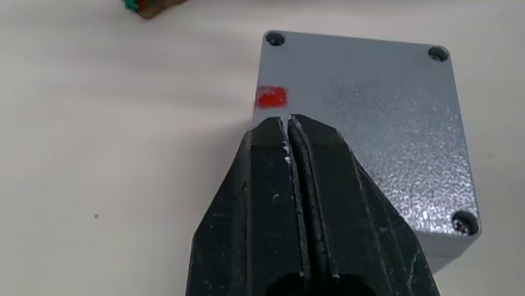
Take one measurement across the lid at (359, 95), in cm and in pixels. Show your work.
Real size ≈ 8.2 cm
Edges: (280, 31), (473, 187)
Apparent size = √((473 - 280)² + (187 - 31)²) = 248 px
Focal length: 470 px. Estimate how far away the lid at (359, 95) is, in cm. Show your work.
Depth = focal length × real size / apparent size = 470 × 8.2 / 248 = 15.5 cm
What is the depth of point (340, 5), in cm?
25.8
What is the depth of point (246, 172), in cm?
7.3
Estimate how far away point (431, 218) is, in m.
0.127
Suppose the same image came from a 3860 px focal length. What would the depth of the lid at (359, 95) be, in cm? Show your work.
Depth = focal length × real size / apparent size = 3860 × 8.2 / 248 = 127.6 cm
